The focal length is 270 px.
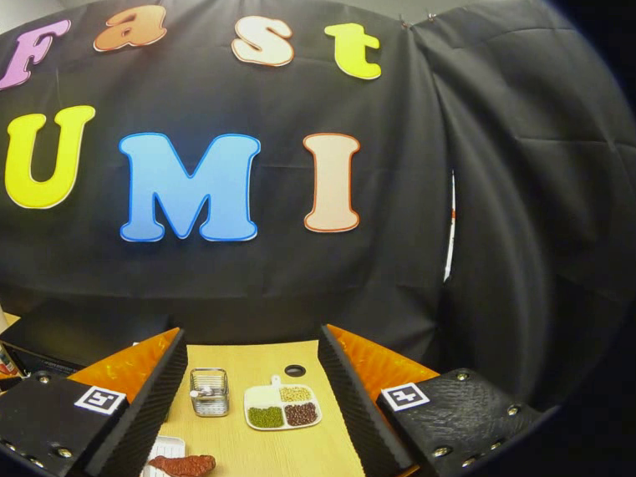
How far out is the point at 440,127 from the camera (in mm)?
716

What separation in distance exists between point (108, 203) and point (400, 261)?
2.683ft

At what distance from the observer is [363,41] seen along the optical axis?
2.136 ft

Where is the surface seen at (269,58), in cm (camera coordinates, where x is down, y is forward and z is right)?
(-55.7, 56.6, -9.6)

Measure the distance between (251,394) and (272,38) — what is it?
41.14 inches

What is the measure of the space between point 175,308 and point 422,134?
90.5cm

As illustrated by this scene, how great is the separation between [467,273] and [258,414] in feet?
2.200

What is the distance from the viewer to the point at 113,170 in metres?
0.470

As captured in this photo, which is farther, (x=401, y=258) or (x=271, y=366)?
(x=401, y=258)

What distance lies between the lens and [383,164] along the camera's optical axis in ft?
2.423

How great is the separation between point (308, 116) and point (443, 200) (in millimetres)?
483

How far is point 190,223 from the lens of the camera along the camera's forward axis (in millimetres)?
574

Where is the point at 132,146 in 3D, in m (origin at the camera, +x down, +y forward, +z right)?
(-0.245, 0.477, -0.423)

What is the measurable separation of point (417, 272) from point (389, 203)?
25.5 cm

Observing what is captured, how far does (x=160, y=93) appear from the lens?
1.560 feet

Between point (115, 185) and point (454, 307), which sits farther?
point (454, 307)

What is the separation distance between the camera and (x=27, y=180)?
352 millimetres

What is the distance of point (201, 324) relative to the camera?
63.1cm

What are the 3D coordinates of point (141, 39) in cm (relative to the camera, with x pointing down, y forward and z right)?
(-62.1, 40.4, -43.0)

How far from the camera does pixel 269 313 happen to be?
697mm

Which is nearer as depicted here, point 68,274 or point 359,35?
point 68,274
